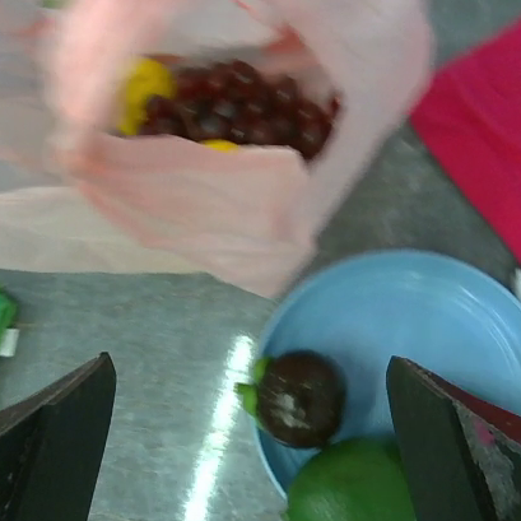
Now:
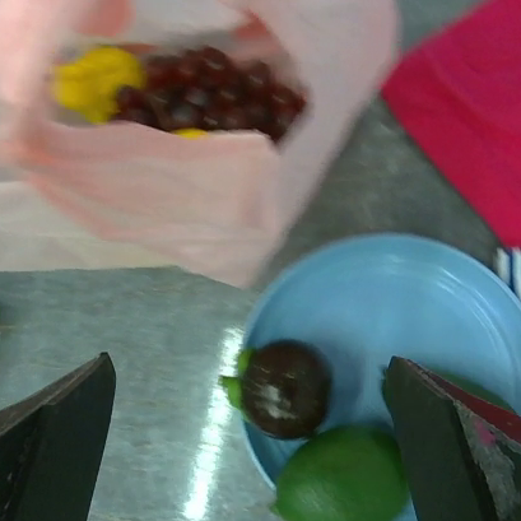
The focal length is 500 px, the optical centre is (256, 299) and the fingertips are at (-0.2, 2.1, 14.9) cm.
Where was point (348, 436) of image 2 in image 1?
[361, 448]
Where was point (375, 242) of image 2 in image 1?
[394, 258]
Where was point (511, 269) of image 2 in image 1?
out of view
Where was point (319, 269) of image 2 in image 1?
[338, 282]
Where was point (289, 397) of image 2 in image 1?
[305, 406]
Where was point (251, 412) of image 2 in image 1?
[266, 419]
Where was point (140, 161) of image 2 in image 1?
[180, 173]
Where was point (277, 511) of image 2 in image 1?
[287, 519]
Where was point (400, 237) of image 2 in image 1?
[419, 254]
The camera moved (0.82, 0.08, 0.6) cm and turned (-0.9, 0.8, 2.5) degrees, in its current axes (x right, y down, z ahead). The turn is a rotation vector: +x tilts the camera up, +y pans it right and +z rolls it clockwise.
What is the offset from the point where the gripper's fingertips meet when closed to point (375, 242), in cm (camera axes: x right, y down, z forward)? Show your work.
Same point in image 1: (394, 258)
Lens distortion: small
Corrected for the turn = (394, 258) rotated by (0.9, -0.8, -2.5) degrees = (385, 244)
Shift in x = 385 − 375 = 10 px
Pixels from centre = 385 − 256 = 129 px
Depth = (focal length × move right − pixels from centre × move ahead) ÷ shift = (500 × 0.82 − 129 × 0.6) ÷ 10 = (410 − 77.4) ÷ 10 = 332.6 ÷ 10 = 33.3 cm
Right of the camera = (x − centre x) × depth ÷ focal length = (375 − 256) × 33.3 ÷ 500 = 7.9 cm
Down from the camera = (y − centre y) × depth ÷ focal length = (242 − 299) × 33.3 ÷ 500 = -3.8 cm
Offset = (right, down, depth) − fingertips = (7.9, -3.8, 33.3) − (-0.2, 2.1, 14.9) = (8.1, -5.9, 18.4) cm
Between the fingers? no
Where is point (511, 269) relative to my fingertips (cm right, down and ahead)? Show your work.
Same point in image 1: out of view, so can't triangulate
Estimated depth ≈ 31.2 cm
Right of the camera ≈ 16.1 cm
Down from the camera ≈ -1.9 cm
Offset = (right, down, depth) − fingertips = (16.1, -1.9, 31.2) − (-0.2, 2.1, 14.9) = (16.3, -4.0, 16.3) cm
Between the fingers? no
